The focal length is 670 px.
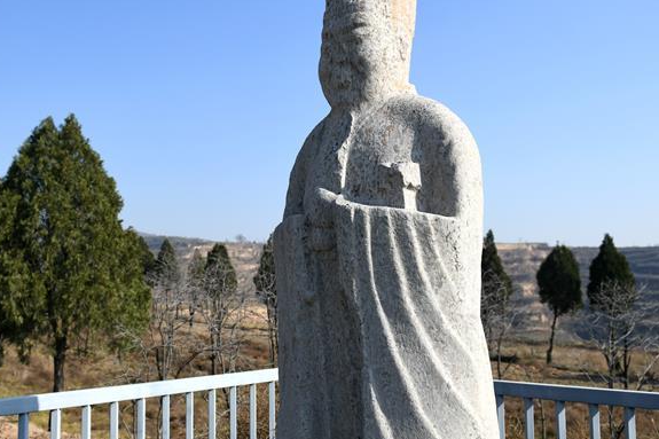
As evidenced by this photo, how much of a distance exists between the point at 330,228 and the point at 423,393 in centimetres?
75

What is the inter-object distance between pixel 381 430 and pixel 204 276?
53.3 feet

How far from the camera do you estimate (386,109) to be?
9.84 feet

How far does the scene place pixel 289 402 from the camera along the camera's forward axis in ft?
9.36

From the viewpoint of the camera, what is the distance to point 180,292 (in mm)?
16040

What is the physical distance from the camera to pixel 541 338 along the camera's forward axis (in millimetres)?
42890

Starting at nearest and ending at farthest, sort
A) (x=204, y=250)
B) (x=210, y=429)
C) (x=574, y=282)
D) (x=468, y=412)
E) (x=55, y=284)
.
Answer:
1. (x=468, y=412)
2. (x=210, y=429)
3. (x=55, y=284)
4. (x=574, y=282)
5. (x=204, y=250)

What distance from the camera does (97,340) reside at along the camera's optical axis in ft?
58.0

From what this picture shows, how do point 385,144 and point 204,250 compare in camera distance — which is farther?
point 204,250

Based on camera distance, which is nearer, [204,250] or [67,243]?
[67,243]

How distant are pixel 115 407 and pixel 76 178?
14679 millimetres

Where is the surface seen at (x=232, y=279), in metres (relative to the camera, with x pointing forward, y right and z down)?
(24.33, -3.60, 2.20)

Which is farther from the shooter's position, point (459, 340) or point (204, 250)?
point (204, 250)

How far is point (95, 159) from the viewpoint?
59.6 feet

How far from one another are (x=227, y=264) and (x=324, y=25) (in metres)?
27.5

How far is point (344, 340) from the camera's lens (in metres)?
2.77

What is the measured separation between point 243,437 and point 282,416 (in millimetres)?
3709

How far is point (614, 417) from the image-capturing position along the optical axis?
14.4 meters

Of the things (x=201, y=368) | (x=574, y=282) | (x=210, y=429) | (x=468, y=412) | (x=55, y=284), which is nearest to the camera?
(x=468, y=412)

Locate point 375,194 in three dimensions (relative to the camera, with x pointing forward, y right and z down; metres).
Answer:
(2.87, 0.19, -0.11)

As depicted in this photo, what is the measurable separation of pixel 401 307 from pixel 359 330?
0.64ft

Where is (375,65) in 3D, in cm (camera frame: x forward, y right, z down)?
(303, 20, -69)

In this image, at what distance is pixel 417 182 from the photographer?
2.85 meters
